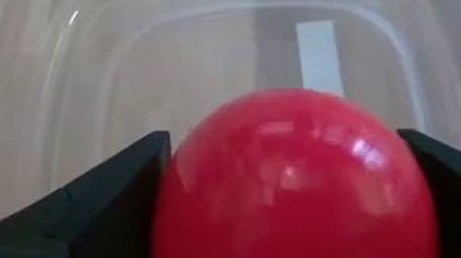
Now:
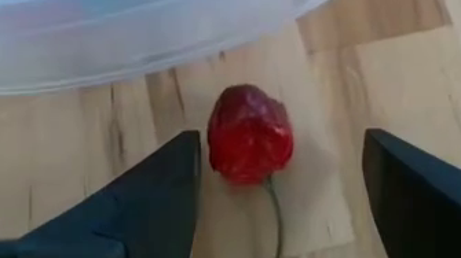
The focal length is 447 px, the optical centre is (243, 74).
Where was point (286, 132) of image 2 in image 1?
out of view
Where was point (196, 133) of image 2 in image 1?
on the gripper
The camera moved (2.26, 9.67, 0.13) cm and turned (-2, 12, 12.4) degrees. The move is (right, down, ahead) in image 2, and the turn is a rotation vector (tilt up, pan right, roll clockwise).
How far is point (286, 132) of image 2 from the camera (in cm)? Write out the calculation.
Same point in image 1: out of view, so can't triangulate
Depth ~ 10.7 cm
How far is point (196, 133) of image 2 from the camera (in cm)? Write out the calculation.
Same point in image 1: it moves with the camera, so can't triangulate
Depth ~ 10.5 cm
